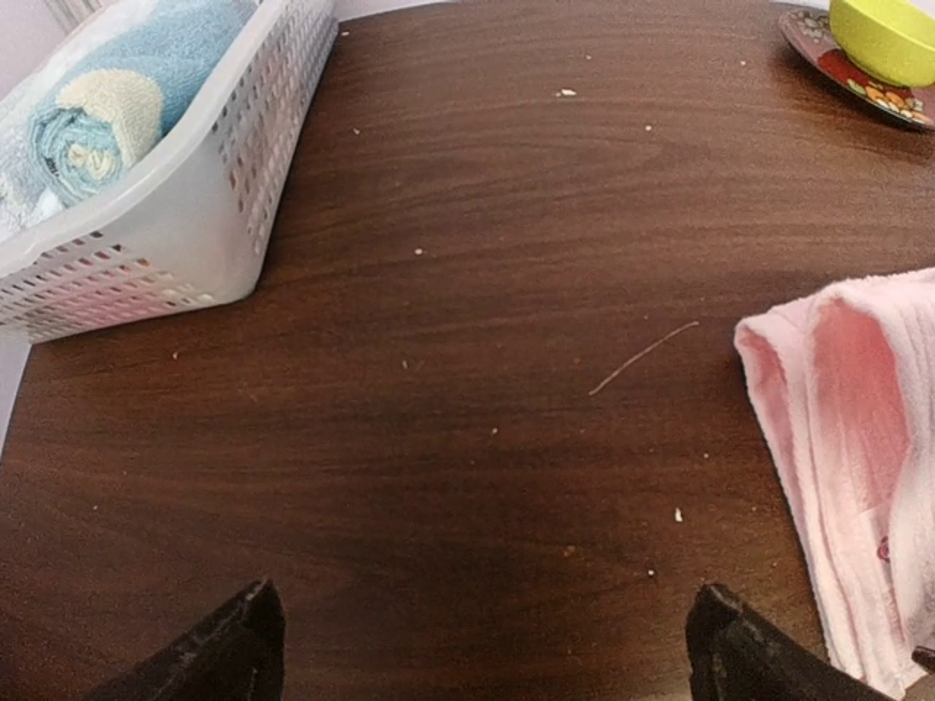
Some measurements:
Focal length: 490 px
**Question:** Shift needed to aim at the white basket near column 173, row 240, excluding any forward motion? Answer in a sentence.
**Answer:** Translate 4.4 inches left and 2.6 inches up.

**Question:** Shift needed to aim at the plate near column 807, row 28, excluding any forward motion? Answer in a sentence.
**Answer:** Translate 10.1 inches right and 8.7 inches up.

**Question:** Shift needed to aim at the light blue towel near column 124, row 95, excluding any forward motion? Answer in a sentence.
**Answer:** Translate 4.6 inches left and 4.7 inches up.

**Question:** What depth would a depth sensor at the camera report for the plate? Tell me briefly.
**Answer:** Depth: 10.6 inches.

**Question:** Does the TCP fall short of the light blue towel near column 124, row 95 after 2 inches along its heading?
**Answer:** yes

